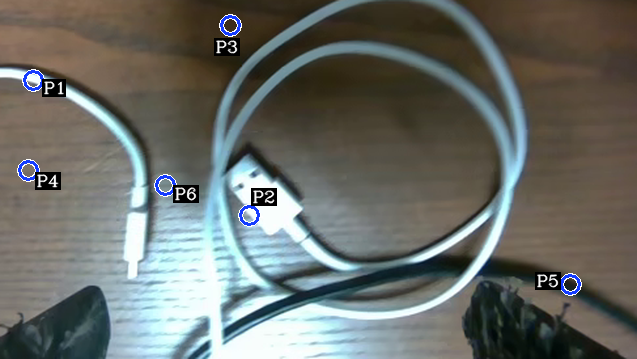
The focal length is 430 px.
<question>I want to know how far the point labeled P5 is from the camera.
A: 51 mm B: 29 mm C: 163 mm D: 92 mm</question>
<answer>C</answer>
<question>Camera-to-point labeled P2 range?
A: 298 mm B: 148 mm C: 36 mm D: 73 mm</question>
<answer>B</answer>
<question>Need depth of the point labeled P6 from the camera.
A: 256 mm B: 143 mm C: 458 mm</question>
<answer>B</answer>
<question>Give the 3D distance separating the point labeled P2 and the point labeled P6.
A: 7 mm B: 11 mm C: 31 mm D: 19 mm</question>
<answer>C</answer>
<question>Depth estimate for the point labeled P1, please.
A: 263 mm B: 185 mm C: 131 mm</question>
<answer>C</answer>
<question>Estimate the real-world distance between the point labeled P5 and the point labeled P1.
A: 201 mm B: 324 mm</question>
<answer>A</answer>
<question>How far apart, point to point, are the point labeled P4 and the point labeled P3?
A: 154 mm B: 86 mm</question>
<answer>B</answer>
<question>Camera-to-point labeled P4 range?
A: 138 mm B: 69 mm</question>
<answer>A</answer>
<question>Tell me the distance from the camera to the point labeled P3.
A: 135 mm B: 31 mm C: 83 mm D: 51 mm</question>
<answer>A</answer>
